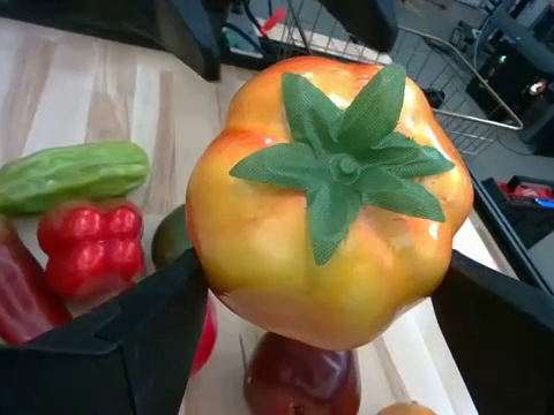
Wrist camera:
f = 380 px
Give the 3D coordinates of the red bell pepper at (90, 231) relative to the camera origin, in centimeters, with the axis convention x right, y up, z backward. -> (-12.1, -1.6, -22.4)
